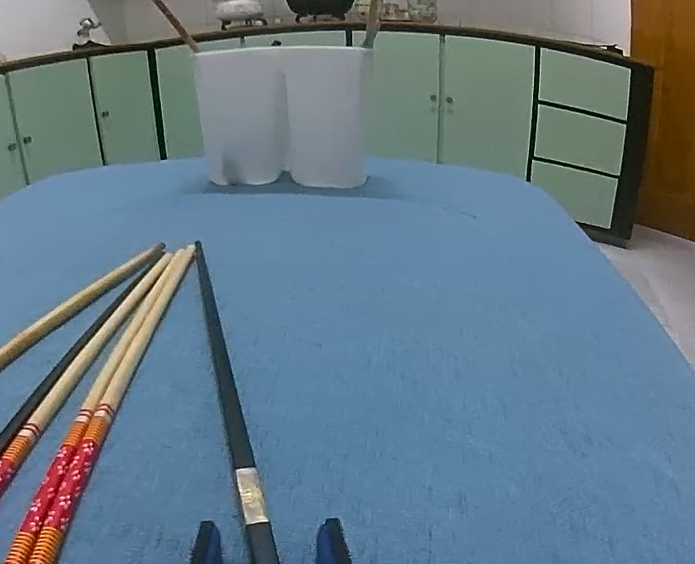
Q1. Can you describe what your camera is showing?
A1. Several chopsticks lie on a blue-covered surface in front of a pale container, with a row of cabinets in the background.

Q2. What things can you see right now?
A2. Chopsticks, a holder, a table, cabinets, gripper tips

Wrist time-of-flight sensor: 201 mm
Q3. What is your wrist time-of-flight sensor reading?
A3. It is reading 201 mm.

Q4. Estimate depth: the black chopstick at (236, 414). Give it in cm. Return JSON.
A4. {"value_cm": 15.4}

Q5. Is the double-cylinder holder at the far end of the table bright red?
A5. No, that holder is white.

